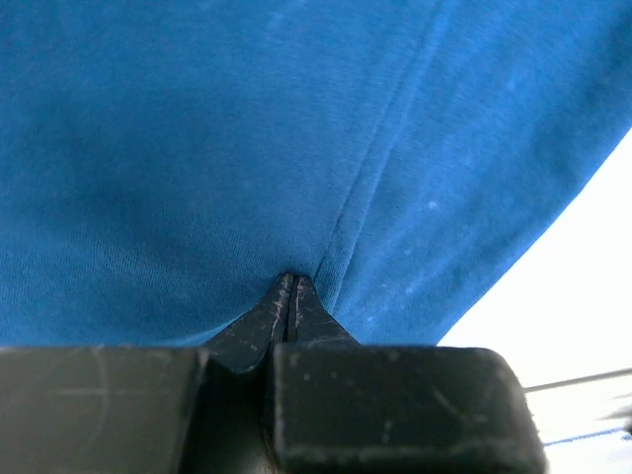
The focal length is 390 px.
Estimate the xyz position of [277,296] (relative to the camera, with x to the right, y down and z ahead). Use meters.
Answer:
(-0.009, 0.017, 0.117)

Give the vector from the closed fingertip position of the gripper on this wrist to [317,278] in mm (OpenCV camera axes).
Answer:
(9, -2, -3)

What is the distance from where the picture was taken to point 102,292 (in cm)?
13.6

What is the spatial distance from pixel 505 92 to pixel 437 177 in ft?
0.11

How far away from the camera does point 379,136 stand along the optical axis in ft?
0.40

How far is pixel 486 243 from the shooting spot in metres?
0.15

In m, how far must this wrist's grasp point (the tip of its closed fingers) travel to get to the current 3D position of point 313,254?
0.02

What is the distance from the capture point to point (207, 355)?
1.59 inches

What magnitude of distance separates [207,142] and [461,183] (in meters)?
0.09

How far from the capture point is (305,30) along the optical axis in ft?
0.33

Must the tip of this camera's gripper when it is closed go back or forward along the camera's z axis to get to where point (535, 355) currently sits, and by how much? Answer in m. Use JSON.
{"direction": "forward", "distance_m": 0.072}

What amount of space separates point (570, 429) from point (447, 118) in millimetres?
308

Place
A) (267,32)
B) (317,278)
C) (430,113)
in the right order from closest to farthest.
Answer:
1. (267,32)
2. (430,113)
3. (317,278)

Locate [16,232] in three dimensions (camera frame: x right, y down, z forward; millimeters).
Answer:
(-90, -3, 117)

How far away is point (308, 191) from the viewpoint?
0.13 metres

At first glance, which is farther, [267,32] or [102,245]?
[102,245]

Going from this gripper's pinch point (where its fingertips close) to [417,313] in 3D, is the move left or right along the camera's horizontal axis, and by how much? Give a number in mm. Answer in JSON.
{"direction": "right", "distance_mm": 53}

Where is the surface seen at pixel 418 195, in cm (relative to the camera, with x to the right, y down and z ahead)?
(3.8, -1.6, 13.6)

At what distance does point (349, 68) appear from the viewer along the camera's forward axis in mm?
108

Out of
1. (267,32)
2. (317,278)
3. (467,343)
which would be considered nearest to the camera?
(267,32)

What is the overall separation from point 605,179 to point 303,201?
0.12 m

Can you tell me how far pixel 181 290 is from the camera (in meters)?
0.14

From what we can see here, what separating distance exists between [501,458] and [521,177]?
13.5cm

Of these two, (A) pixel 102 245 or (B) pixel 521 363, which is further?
(B) pixel 521 363

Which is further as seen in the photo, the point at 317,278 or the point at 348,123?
the point at 317,278

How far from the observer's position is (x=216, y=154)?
11.6cm

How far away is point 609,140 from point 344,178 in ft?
0.31
